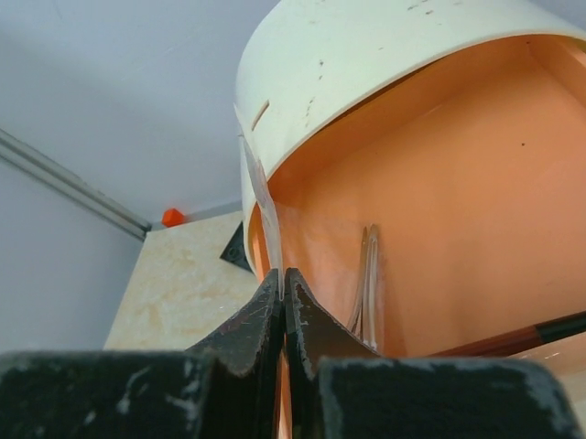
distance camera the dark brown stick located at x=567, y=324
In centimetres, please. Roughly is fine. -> 15cm
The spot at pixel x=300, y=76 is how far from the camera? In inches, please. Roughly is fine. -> 8in
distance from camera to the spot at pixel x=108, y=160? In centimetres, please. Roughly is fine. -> 61cm
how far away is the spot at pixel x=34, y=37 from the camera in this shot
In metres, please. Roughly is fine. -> 0.43m
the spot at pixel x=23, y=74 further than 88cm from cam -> No
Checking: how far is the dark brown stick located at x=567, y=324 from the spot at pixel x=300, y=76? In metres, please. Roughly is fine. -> 0.17m
